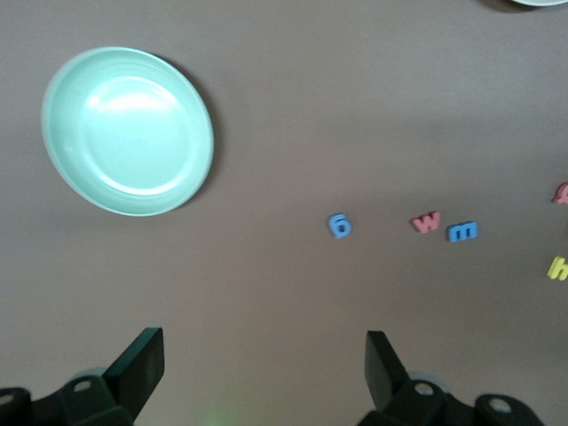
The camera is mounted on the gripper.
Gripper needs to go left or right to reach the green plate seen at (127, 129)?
Left.

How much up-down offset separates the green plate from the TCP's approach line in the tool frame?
Up: 14.8 centimeters.

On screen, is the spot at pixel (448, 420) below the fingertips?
Yes.

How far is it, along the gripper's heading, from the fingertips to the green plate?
About 27.8 centimeters.

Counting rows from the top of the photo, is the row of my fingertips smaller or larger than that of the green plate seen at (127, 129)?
Larger.

